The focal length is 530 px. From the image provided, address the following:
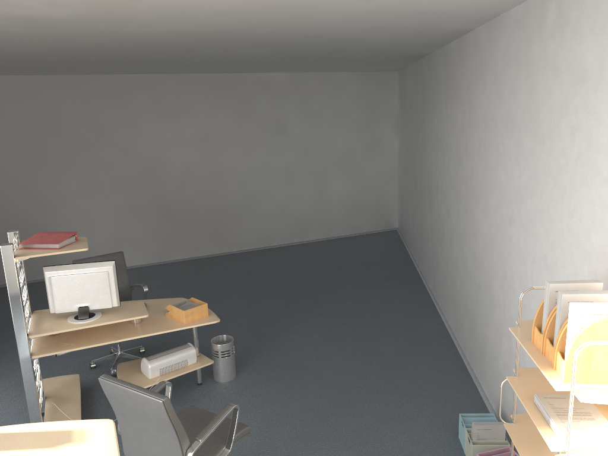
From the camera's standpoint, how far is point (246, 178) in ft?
29.3

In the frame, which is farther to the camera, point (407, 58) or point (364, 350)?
point (407, 58)

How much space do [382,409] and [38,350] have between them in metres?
2.68

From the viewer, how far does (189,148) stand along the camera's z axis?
8466 millimetres

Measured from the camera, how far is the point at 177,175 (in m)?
8.48

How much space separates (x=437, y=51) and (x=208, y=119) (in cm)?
396

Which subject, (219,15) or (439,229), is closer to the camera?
(219,15)

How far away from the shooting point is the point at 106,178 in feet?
26.4

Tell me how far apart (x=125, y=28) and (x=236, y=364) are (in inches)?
123

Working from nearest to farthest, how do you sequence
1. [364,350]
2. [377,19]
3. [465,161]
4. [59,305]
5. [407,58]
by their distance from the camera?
[377,19]
[59,305]
[465,161]
[364,350]
[407,58]

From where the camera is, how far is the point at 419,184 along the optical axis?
7583mm

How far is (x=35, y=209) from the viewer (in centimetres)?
774

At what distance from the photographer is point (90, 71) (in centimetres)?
716

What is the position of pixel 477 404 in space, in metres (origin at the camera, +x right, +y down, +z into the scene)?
(1.41, 1.43, 4.28)

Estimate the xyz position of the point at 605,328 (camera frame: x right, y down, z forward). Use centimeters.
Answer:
(107, 36, 187)

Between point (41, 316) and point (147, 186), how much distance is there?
443cm

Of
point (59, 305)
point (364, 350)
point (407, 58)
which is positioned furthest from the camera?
point (407, 58)

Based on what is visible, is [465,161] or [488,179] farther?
[465,161]

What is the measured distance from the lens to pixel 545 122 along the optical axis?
2998mm

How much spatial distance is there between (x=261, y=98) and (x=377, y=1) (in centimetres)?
588

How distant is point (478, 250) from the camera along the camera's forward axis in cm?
448

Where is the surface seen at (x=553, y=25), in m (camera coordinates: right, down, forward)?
(1.35, -1.10, 2.86)

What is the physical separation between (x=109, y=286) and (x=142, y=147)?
458 cm
